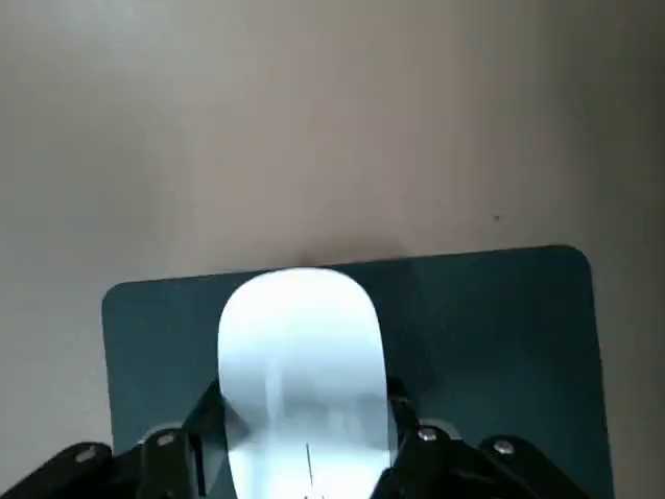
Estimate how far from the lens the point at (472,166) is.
16.5 cm.

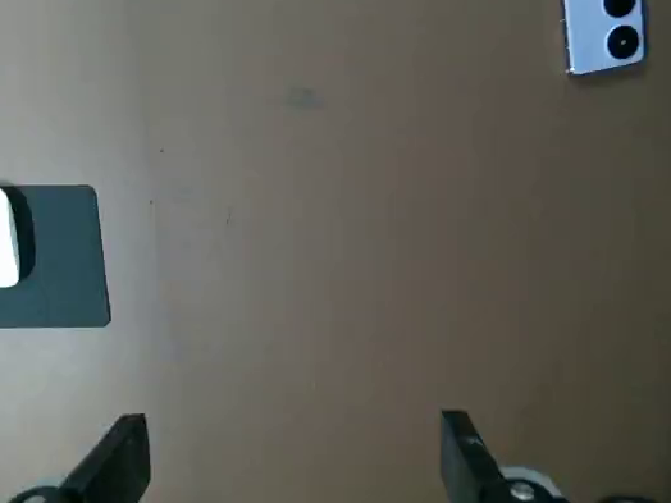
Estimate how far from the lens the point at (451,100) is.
51.6 cm.

